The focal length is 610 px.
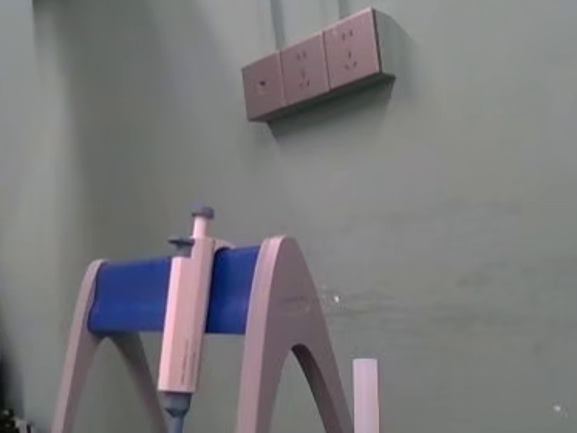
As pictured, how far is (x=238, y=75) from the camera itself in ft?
3.425

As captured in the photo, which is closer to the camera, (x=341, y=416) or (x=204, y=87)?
(x=341, y=416)

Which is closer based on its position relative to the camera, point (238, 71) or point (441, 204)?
point (441, 204)

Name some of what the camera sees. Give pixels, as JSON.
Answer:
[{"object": "rod", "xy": [367, 419]}]

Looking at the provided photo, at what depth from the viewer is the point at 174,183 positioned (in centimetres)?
118.7

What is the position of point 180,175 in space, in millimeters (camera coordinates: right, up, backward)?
(-202, 75, -1170)

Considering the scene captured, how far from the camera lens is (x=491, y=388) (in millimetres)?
719

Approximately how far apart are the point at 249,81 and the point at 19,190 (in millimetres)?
996

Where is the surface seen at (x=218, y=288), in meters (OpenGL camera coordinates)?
(-0.054, -0.057, -0.484)

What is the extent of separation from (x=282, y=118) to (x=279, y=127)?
1.5 cm

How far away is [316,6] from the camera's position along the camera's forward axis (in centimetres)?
91.7

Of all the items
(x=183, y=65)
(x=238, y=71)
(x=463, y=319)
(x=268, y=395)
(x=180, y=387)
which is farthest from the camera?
(x=183, y=65)

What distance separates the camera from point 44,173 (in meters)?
1.588

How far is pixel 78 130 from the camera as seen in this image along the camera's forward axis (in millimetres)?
1452

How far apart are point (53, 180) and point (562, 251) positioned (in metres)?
1.265

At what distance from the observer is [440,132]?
0.770 metres

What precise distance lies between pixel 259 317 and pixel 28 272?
1.431 m

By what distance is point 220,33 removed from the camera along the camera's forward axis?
1.075 meters
